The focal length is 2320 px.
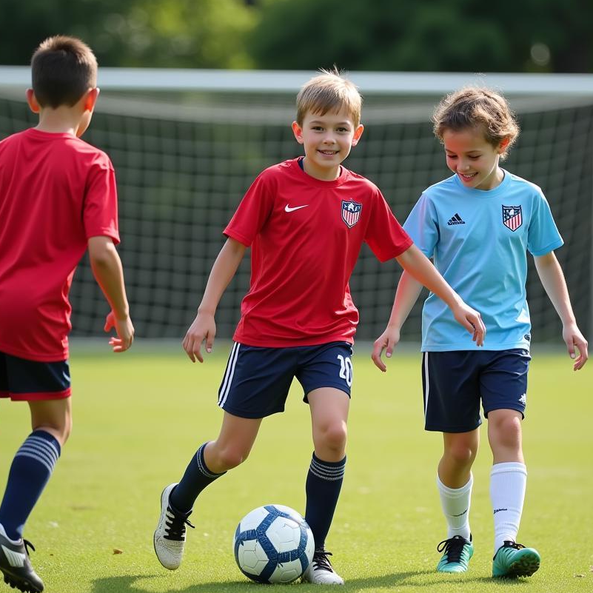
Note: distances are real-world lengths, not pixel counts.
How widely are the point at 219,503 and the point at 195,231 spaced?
28050mm

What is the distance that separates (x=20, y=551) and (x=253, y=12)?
57.7 m

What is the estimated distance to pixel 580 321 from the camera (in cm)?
3666

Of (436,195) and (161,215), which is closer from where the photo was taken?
(436,195)

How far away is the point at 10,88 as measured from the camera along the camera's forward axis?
31.4 meters

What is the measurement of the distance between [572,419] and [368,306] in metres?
17.1

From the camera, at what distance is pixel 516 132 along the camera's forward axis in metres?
9.49

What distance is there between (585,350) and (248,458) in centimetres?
645

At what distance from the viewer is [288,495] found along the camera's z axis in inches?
478

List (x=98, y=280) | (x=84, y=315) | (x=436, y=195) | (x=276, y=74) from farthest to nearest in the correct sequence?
(x=84, y=315)
(x=276, y=74)
(x=436, y=195)
(x=98, y=280)

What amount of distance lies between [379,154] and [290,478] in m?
24.8

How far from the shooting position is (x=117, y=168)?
3911cm

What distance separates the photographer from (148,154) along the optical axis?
128 ft

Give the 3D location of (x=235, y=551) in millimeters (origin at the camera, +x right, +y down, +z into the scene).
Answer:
(-219, 917, 8370)

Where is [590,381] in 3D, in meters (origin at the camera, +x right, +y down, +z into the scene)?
(3.33, 0.96, 26.31)

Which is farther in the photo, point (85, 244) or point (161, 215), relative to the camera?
point (161, 215)

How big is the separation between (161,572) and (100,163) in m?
1.65

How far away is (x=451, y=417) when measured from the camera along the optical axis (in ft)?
29.8

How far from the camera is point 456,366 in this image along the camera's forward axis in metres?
9.06

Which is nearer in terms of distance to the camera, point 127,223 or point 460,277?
point 460,277

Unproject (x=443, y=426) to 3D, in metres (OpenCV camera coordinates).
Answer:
(0.58, 0.51, 9.14)

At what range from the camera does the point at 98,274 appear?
768cm

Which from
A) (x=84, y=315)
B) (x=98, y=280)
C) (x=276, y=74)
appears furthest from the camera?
(x=84, y=315)
